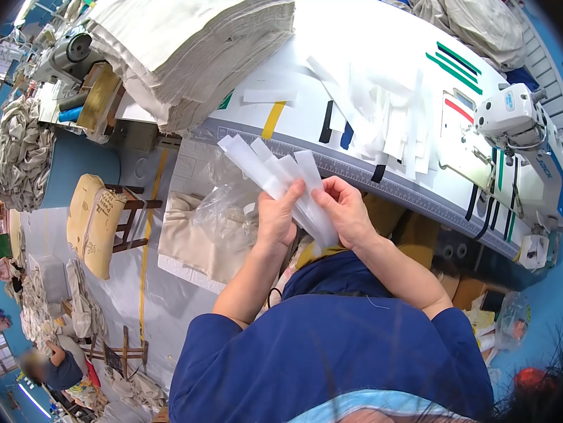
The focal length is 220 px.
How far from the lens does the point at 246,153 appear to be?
287 millimetres

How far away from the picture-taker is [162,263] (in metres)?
0.770

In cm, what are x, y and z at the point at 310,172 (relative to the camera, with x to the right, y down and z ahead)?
(4.2, -5.7, 31.1)

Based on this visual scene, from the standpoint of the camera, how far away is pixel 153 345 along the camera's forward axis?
1137mm

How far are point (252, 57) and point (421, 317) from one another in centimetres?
49.7

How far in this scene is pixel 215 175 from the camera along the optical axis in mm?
692

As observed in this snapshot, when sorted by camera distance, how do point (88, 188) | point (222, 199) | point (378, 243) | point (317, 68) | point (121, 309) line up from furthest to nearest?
point (121, 309) > point (88, 188) > point (222, 199) > point (317, 68) > point (378, 243)

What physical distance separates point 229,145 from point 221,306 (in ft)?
0.908

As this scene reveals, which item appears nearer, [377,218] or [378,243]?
[378,243]

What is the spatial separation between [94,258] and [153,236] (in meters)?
0.472

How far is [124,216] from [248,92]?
3.829ft

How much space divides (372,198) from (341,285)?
0.778ft

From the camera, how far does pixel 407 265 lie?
0.987 ft

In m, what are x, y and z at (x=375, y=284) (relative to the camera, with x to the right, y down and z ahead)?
(0.176, 0.134, 0.360)

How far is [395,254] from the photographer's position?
0.979 ft

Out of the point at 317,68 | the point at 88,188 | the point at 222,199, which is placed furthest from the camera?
the point at 88,188

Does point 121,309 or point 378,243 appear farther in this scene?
point 121,309

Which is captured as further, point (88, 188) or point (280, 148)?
point (88, 188)

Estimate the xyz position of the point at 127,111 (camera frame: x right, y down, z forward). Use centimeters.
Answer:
(-37.4, -24.7, 38.9)

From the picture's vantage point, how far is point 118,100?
0.385 meters

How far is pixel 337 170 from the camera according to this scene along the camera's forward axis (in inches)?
14.33

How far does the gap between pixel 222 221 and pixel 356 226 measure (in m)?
0.355

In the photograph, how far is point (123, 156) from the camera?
3.783 feet
